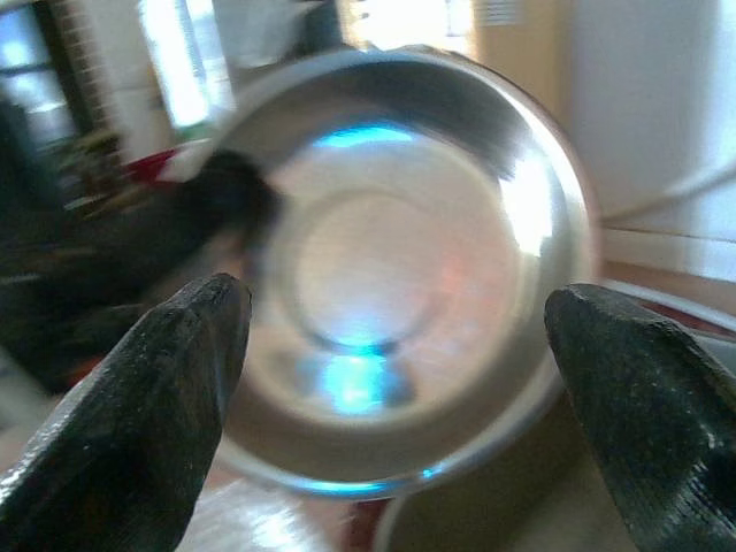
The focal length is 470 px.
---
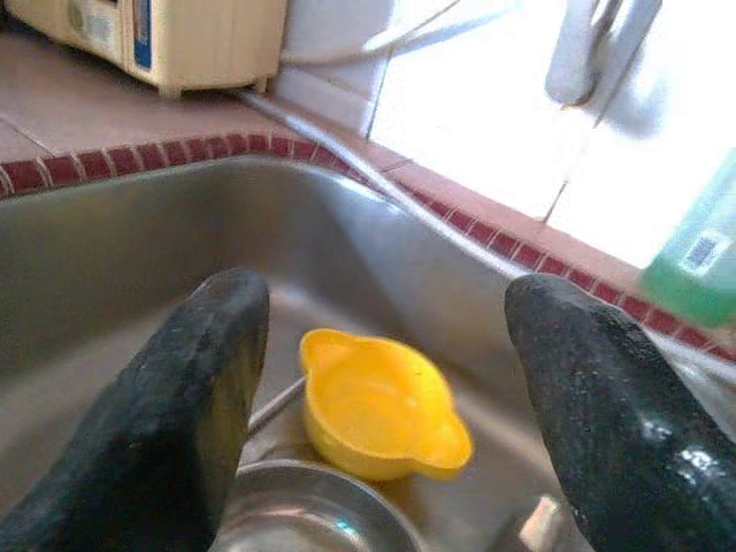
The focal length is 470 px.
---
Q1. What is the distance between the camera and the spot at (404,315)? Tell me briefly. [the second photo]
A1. 39.7 centimetres.

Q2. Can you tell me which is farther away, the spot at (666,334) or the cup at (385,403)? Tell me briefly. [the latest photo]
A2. The more distant is the cup at (385,403).

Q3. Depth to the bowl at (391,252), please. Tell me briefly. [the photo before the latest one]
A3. Estimated at 19.0 centimetres.

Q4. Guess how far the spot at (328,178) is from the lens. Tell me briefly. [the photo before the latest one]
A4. About 19.5 centimetres from the camera.

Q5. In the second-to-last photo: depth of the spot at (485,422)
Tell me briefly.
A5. 15.8 centimetres, roughly.

